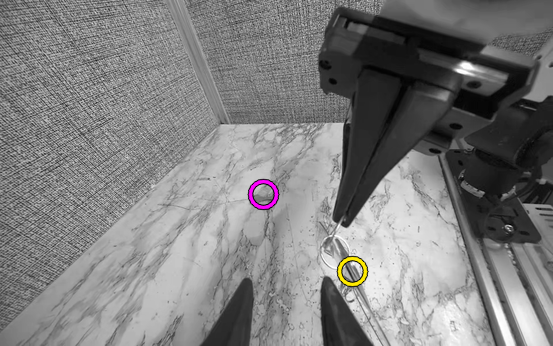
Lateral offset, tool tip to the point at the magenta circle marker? 1.7 inches left
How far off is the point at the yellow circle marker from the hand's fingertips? 8.8 inches
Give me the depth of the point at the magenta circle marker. 17.4 inches
